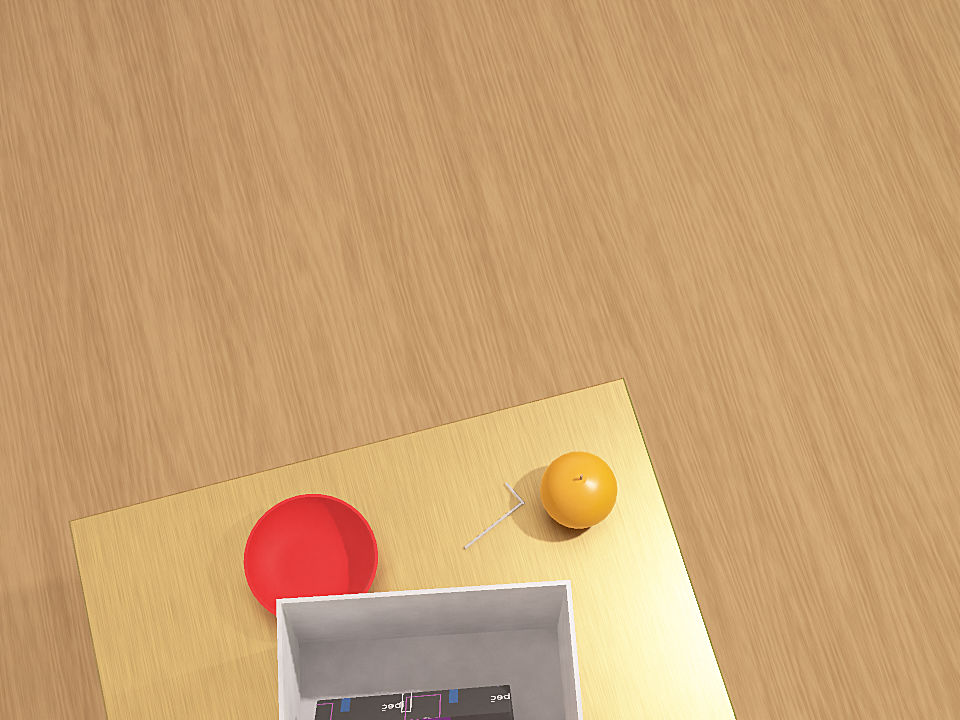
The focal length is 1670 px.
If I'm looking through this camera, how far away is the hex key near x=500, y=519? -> 5.5 feet
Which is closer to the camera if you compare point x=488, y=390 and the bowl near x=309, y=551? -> the bowl near x=309, y=551
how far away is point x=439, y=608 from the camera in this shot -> 5.0 feet
